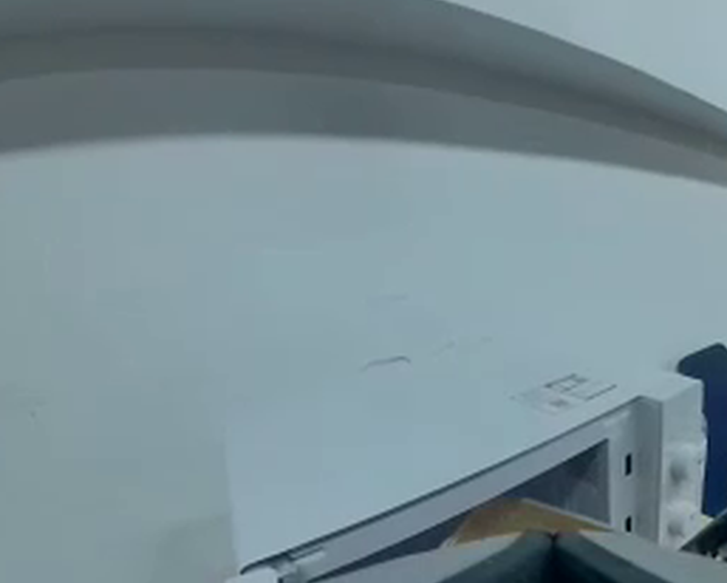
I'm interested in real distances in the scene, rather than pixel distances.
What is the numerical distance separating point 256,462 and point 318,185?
1.324 feet

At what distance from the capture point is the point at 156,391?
0.589 m

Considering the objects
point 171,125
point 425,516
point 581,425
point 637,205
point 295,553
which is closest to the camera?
point 295,553

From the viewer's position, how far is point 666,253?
938mm

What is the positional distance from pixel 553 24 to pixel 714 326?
3.585 feet

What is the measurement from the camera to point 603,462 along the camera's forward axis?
0.346 metres

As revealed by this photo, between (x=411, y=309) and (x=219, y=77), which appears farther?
(x=411, y=309)

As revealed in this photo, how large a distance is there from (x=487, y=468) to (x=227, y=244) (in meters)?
0.465

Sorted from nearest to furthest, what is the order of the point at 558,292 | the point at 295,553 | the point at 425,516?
the point at 295,553
the point at 425,516
the point at 558,292

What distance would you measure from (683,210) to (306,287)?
3.380 ft

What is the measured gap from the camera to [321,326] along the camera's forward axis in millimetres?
662

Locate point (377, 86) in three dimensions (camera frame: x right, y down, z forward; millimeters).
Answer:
(7, -324, 675)

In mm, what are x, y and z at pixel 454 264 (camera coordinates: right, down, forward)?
(151, -47, 731)

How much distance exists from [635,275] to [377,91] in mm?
724

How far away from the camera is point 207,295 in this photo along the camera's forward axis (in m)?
0.610

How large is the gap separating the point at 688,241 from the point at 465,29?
89.8cm

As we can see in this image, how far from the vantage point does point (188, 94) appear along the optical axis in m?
0.590

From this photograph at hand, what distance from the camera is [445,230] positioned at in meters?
0.725

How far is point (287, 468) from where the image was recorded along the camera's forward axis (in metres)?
0.362

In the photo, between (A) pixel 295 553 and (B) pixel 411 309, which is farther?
(B) pixel 411 309

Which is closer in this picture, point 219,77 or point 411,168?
point 219,77

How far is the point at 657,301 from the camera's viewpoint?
0.930 m

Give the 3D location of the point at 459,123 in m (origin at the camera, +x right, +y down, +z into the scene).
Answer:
(0.152, -0.298, 0.726)
